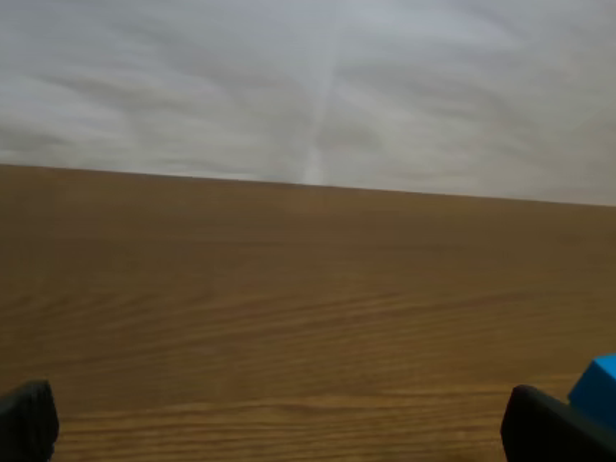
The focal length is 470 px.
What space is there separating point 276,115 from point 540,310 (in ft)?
1.28

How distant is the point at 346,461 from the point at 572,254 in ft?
1.69

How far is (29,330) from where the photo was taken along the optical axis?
0.33 m

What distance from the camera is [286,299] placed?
1.410ft

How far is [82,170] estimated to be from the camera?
57.4 cm

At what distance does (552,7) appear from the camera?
2.141ft

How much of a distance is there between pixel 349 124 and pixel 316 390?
415 mm

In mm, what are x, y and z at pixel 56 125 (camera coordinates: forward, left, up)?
(538, 302, 127)

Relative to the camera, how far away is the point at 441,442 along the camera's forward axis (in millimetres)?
324

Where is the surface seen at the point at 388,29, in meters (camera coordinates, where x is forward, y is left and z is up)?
(0.604, -0.101, 0.256)

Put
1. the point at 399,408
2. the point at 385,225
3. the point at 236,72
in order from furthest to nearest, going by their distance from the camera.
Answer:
the point at 385,225 > the point at 236,72 > the point at 399,408

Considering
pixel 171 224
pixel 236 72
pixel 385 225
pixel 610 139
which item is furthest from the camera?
pixel 610 139

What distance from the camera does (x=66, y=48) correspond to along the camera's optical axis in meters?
0.50

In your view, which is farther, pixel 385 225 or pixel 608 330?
pixel 385 225

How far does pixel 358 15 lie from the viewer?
584mm

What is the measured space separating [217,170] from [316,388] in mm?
375

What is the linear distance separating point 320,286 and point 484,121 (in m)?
0.42

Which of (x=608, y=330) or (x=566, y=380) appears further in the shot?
(x=608, y=330)

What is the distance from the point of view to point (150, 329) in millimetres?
355

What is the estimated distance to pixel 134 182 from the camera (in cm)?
57.2

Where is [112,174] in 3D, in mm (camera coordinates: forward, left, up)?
(579, 250, 72)

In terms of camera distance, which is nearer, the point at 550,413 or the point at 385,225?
the point at 550,413

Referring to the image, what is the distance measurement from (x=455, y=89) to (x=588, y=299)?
32.4cm
